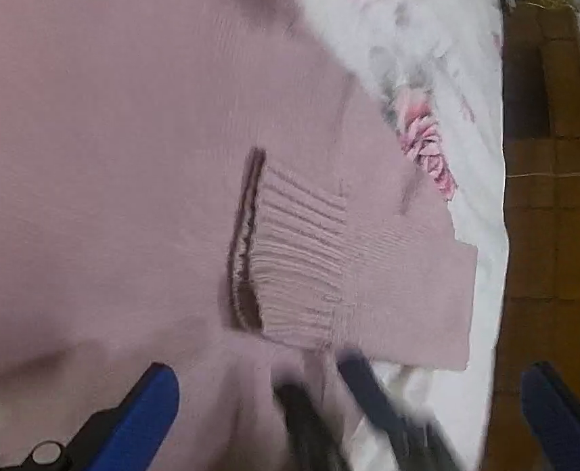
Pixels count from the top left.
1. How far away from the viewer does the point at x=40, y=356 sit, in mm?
From where the picture was taken, the point at x=40, y=356 is about 122 mm away.
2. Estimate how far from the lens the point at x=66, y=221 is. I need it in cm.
The z-distance from the camera to the point at x=66, y=221 is 13.5 cm.
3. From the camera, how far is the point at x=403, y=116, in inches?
The point at x=403, y=116 has a depth from the camera of 13.4 in.
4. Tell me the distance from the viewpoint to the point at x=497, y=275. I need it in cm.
The distance between the lens and the point at x=497, y=275 is 58.6 cm.
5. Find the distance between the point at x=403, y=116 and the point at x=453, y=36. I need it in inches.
A straight line from the point at x=403, y=116 to the point at x=453, y=36 would be 8.9 in long.
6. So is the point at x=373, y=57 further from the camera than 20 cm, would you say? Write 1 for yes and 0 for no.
1
